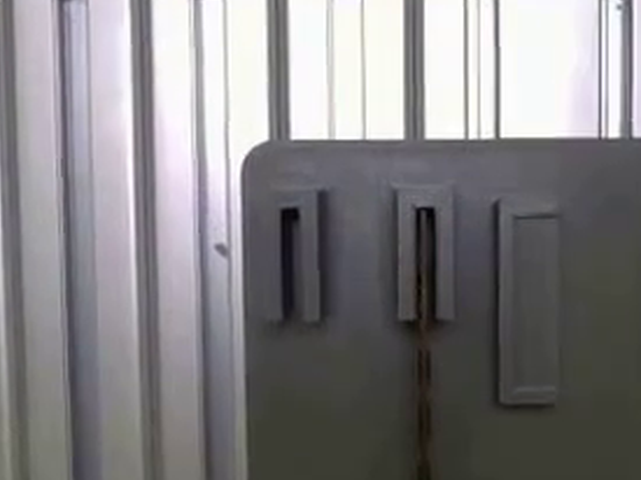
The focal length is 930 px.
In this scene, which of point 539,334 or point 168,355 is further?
point 168,355

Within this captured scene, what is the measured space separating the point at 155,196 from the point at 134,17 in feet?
0.172

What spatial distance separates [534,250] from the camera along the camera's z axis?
25.5 cm

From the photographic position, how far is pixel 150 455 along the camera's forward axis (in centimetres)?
27.9

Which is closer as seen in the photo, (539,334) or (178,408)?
(539,334)

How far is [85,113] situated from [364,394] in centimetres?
11.6

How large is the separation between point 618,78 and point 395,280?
89mm

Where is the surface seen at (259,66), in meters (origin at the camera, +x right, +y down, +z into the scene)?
(-0.017, -0.050, 0.274)

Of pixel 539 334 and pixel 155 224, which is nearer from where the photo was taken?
pixel 539 334

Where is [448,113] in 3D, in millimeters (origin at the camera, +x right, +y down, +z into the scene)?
(38, -37, 269)

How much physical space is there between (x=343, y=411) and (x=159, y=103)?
105mm

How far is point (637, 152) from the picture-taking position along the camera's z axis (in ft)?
0.846

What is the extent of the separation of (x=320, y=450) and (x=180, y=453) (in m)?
0.043

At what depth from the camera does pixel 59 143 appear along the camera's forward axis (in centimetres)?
27.8

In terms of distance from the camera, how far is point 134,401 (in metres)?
0.279

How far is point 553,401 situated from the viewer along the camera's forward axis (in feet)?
0.853

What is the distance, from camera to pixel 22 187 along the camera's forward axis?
280mm

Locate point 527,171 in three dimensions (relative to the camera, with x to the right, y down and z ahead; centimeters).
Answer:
(5.9, -2.0, 26.0)

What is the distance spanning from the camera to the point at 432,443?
264 mm

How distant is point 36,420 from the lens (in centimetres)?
28.1

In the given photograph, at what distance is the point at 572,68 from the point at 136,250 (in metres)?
0.139
